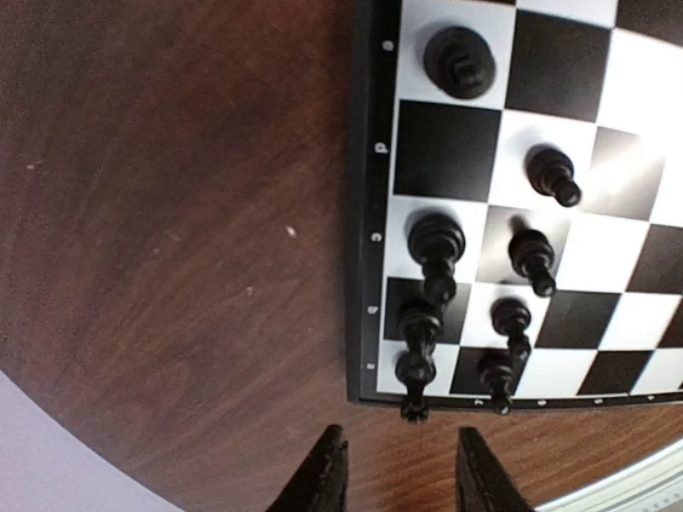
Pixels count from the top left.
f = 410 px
Give the depth of the board relative to the camera. Round it. 4 inches
What's the distance to the black pawn at 531,252 from the camera position? Round it. 5 inches
